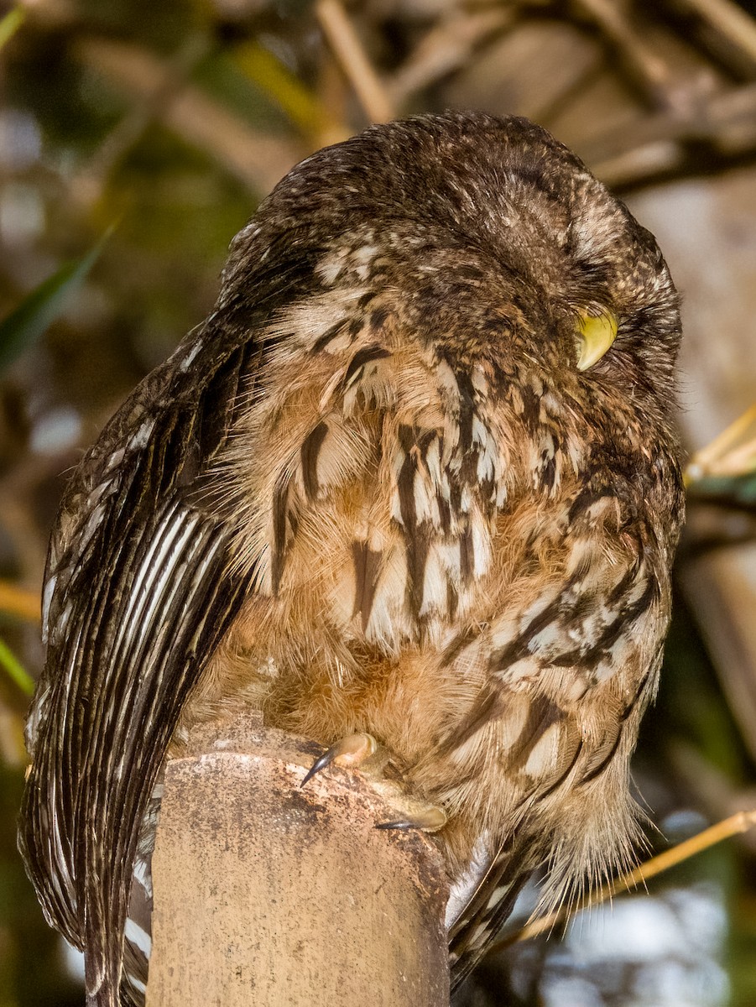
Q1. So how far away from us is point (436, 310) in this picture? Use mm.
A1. Approximately 368 mm

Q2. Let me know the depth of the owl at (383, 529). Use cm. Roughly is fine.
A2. Approximately 35 cm

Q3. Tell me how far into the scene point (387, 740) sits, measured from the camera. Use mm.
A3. Approximately 366 mm

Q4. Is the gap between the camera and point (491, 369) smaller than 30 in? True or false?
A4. True

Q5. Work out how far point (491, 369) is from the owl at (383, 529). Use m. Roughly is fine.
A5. Approximately 0.04 m

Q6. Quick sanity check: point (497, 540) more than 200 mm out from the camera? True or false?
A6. True

